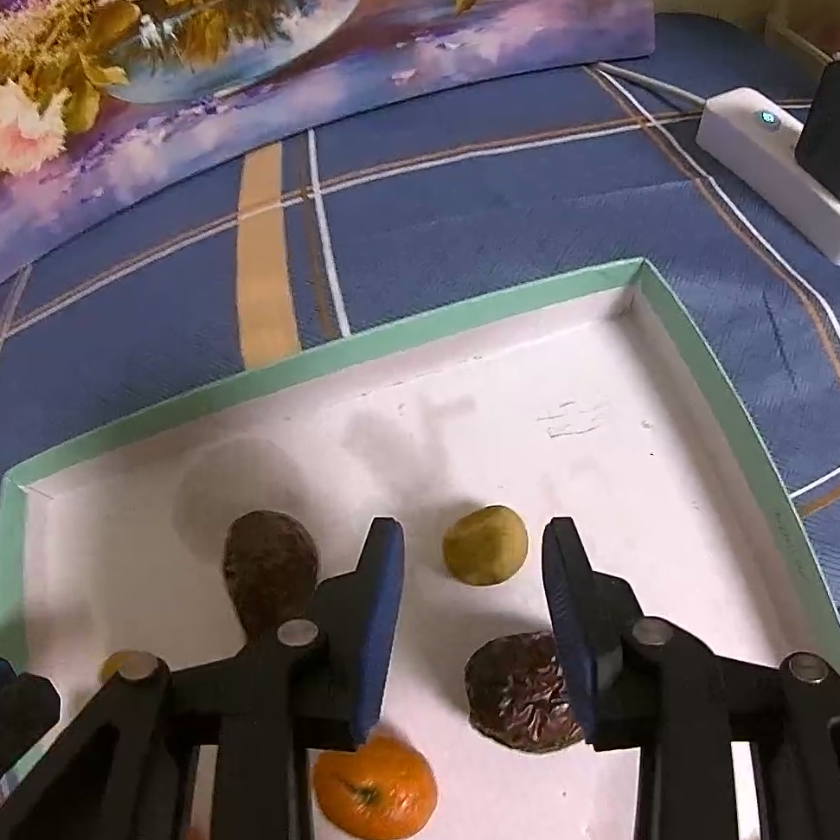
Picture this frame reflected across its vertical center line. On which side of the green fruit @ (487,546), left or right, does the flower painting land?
right
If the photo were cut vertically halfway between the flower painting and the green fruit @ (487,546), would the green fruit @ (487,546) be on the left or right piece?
right
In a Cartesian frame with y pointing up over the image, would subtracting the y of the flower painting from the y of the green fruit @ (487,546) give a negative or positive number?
negative
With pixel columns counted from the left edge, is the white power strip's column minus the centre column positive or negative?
positive
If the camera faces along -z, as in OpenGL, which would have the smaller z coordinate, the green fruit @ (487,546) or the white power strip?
the white power strip
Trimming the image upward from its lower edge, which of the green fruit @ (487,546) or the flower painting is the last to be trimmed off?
the flower painting
